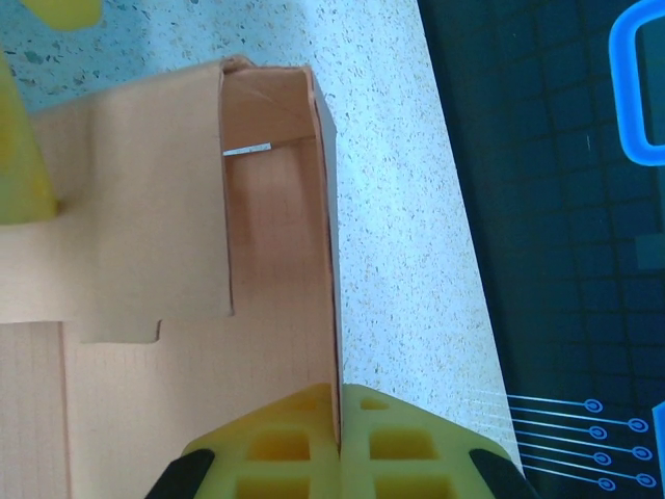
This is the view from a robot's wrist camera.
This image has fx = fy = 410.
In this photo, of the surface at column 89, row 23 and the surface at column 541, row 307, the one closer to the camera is the surface at column 89, row 23.
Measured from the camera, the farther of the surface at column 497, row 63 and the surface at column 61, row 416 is the surface at column 497, row 63.
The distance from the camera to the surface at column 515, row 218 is 43.2 centimetres.
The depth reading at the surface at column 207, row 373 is 12.9 centimetres.
